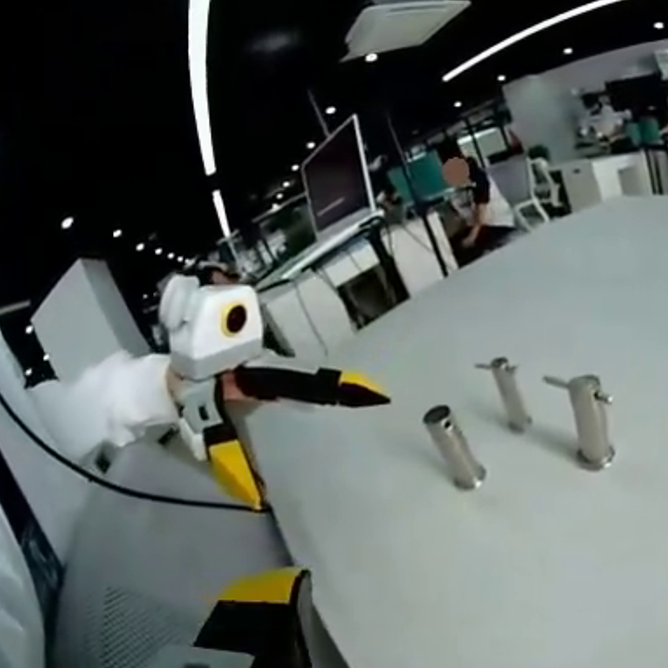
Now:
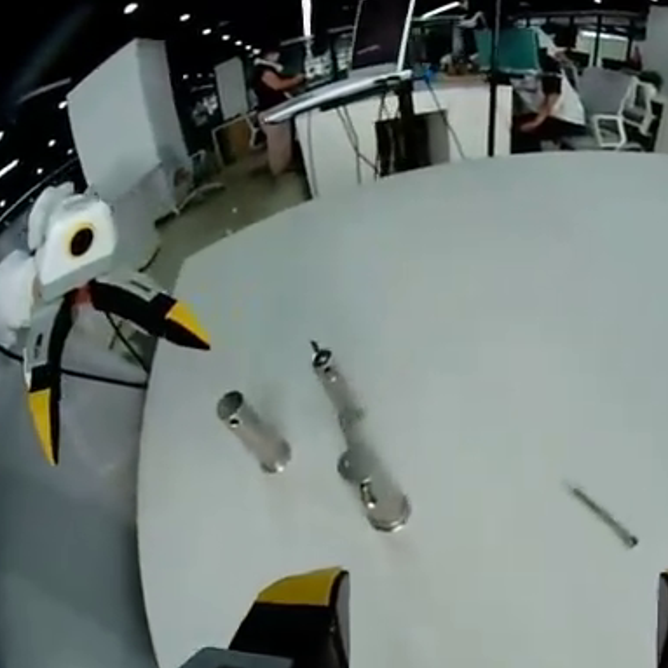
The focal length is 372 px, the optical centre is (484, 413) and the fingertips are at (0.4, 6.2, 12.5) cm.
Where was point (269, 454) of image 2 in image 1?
[469, 470]
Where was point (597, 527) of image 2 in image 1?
out of view
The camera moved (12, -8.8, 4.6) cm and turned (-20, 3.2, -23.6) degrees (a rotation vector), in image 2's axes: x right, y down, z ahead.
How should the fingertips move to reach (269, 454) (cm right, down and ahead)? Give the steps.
Same point in image 1: (469, 470)
Lens distortion: too large to triangulate
Depth by eye ≈ 20.6 cm
Right of the camera ≈ -13.5 cm
Down from the camera ≈ 2.6 cm
From the fingertips = (right, down, depth) - fingertips = (-13.5, 2.6, 20.6) - (0.4, 6.2, 12.5) = (-13.9, -3.6, 8.1) cm
Between the fingers? no
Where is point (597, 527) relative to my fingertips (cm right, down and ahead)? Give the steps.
Same point in image 1: out of view, so can't triangulate
Depth by eye ≈ 20.3 cm
Right of the camera ≈ 6.6 cm
Down from the camera ≈ 6.6 cm
From the fingertips = (right, down, depth) - fingertips = (6.6, 6.6, 20.3) - (0.4, 6.2, 12.5) = (6.2, 0.4, 7.8) cm
Between the fingers? no
